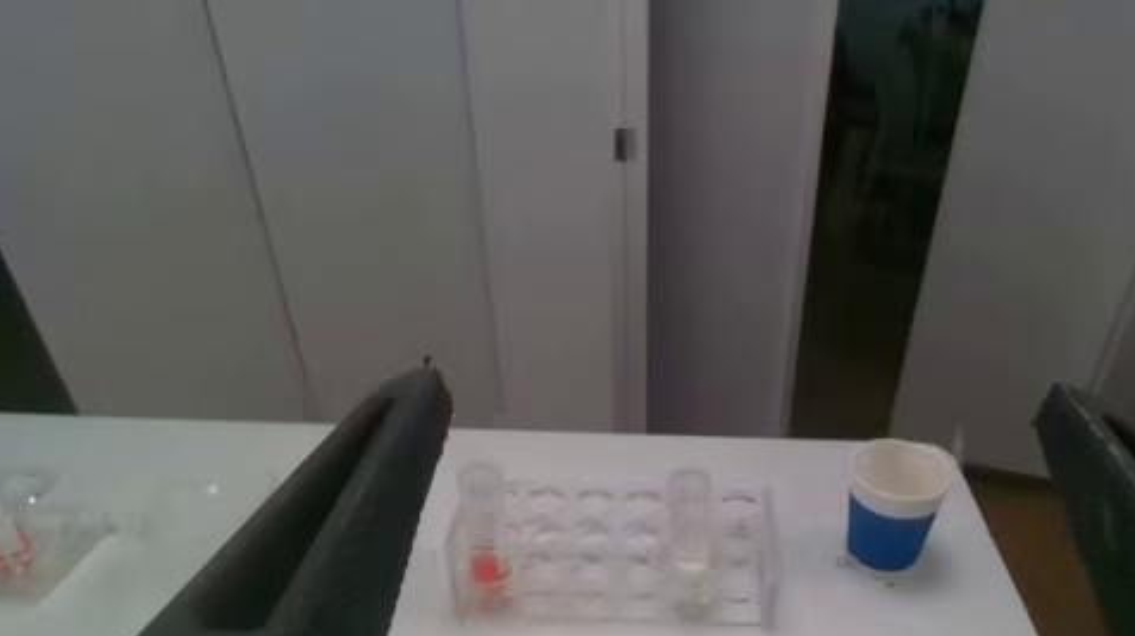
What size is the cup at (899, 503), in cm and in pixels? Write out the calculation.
True size ≈ 10.1 cm
Opposite edges: (887, 570), (910, 443)
Size in pixels = sqrt((910 - 887)^2 + (570 - 443)^2) = 129 px
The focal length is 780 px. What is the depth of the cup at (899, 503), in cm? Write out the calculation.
Depth = focal length * true size / size in pixels = 780 * 10.1 / 129 = 61.1 cm
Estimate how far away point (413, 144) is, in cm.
131.2
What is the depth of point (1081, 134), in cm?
140.2
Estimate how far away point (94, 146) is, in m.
1.252
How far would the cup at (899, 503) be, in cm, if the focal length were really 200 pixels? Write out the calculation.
Depth = focal length * true size / size in pixels = 200 * 10.1 / 129 = 15.7 cm
